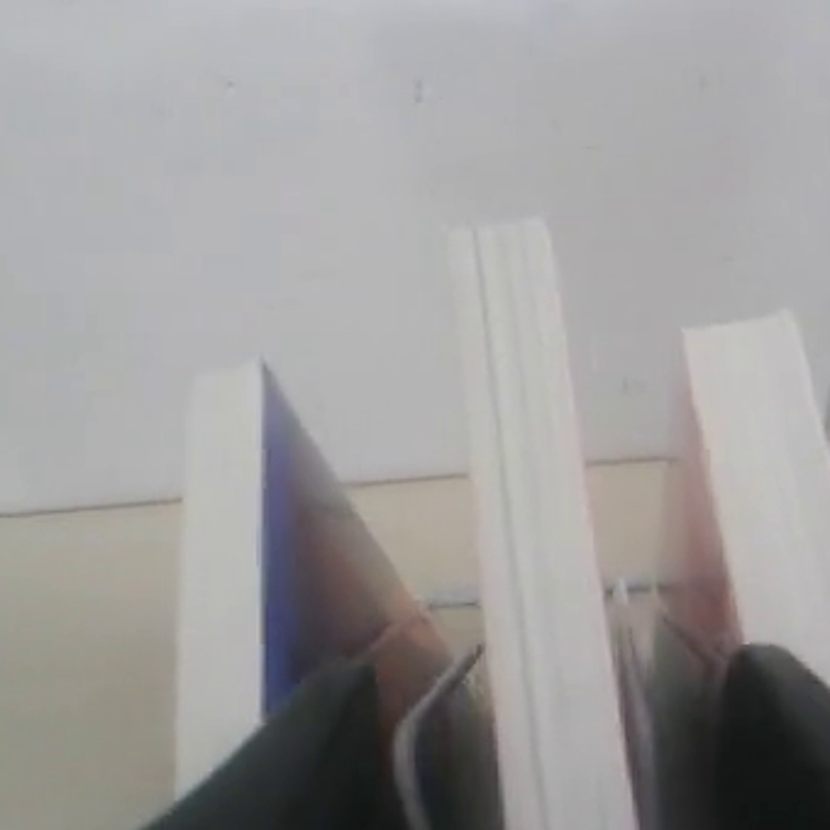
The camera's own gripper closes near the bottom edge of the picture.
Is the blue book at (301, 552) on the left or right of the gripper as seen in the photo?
left
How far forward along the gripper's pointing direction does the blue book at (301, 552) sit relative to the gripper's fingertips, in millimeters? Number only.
68
